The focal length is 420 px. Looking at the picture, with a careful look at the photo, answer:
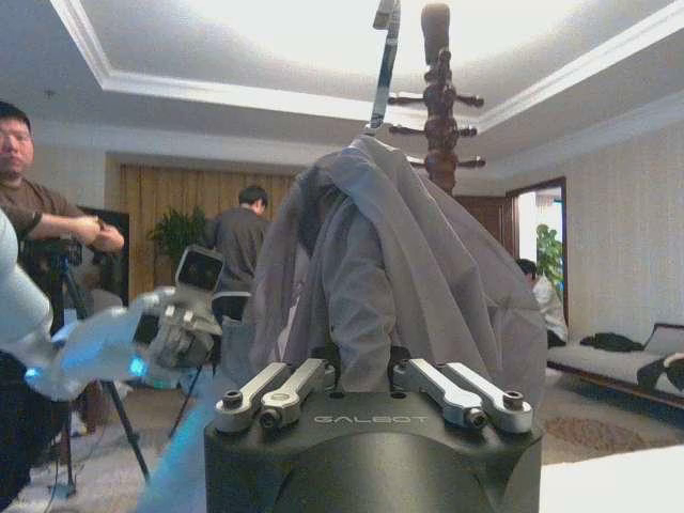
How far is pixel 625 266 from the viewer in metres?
3.839

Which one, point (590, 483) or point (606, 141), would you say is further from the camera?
point (606, 141)

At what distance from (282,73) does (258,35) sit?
0.523 m

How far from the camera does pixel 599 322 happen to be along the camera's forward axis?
13.381 feet

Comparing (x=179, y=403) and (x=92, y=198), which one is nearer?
(x=179, y=403)

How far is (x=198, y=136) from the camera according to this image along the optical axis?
4.423 m

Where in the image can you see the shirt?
(395,278)

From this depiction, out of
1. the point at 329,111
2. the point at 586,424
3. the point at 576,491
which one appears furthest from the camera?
the point at 329,111

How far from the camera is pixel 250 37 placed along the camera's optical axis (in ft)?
9.030

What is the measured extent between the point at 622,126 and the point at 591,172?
19.45 inches

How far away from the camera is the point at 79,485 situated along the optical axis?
6.760ft

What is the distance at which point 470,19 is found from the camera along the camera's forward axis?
8.386ft

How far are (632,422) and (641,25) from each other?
2.674m

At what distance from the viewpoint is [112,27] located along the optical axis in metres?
2.617

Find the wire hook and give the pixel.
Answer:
(384,64)

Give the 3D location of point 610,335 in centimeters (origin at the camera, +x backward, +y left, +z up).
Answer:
(-387.9, -255.9, -69.4)

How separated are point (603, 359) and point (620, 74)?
7.093 feet

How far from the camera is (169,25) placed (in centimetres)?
260.6

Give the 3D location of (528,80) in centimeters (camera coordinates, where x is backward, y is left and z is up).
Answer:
(-336.5, -155.3, 146.4)
